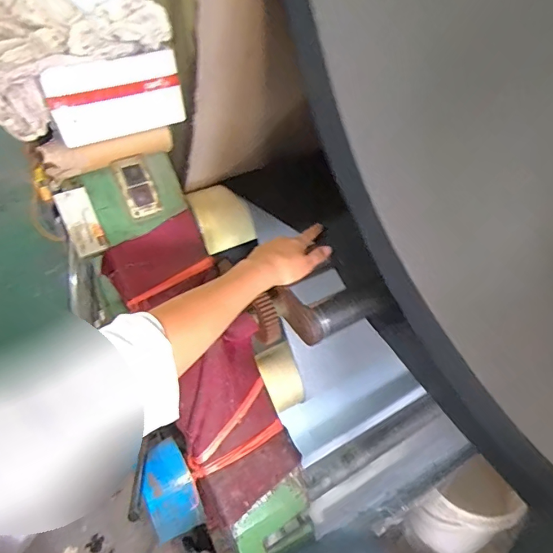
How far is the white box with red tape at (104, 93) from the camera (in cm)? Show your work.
Endpoints: (49, 110), (180, 84)
Real span ≈ 15.6 cm
Span in the image = √((180 − 49)² + (110 − 84)²) = 134 px
Focal length ≈ 450 px
Distance from the camera = focal length × real span / span in the image = 450 × 15.6 / 134 = 52.4 cm
